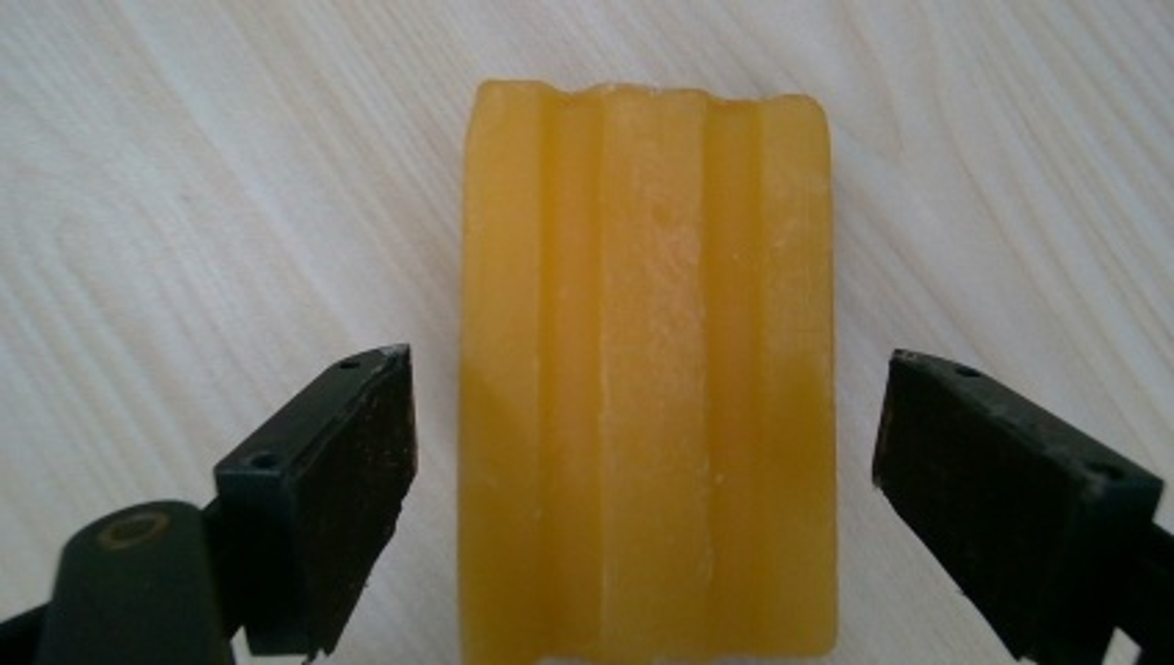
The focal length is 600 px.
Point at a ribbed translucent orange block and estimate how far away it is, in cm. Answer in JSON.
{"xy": [649, 408], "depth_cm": 11.1}
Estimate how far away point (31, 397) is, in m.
0.130
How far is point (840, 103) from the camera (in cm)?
15.0
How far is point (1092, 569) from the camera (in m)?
0.063
